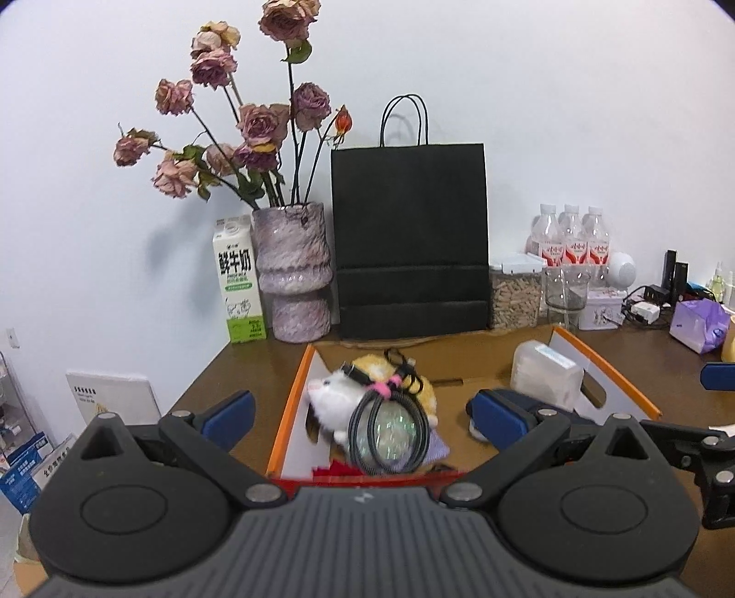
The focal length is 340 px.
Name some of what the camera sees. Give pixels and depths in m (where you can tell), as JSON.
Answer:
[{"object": "open cardboard box", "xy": [294, 405], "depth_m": 0.298}, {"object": "coiled black cable", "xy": [386, 428]}, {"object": "milk carton", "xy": [239, 280], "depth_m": 0.598}, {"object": "black paper bag", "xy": [409, 239], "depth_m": 0.550}]

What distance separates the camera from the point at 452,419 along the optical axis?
14.41 inches

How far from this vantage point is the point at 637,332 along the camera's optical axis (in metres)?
0.514

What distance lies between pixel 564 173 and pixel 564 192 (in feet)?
0.130

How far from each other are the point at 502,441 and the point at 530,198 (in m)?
0.642

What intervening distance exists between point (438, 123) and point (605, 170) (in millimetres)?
397

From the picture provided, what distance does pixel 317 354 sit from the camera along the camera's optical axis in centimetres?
41.9

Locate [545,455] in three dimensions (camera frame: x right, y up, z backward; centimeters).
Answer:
(4.7, -3.8, -7.4)

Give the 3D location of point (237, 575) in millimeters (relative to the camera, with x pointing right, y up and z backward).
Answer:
(-19, -39, -36)

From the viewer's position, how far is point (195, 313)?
732mm

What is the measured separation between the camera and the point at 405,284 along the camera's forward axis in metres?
0.570

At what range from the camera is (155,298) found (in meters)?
0.727

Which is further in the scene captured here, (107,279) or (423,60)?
(107,279)

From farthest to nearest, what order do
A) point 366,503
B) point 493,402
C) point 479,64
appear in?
point 479,64
point 493,402
point 366,503

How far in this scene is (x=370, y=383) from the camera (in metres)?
0.295

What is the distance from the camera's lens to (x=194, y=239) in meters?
0.679

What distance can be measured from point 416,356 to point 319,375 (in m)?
0.125

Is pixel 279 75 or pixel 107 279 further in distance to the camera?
pixel 107 279
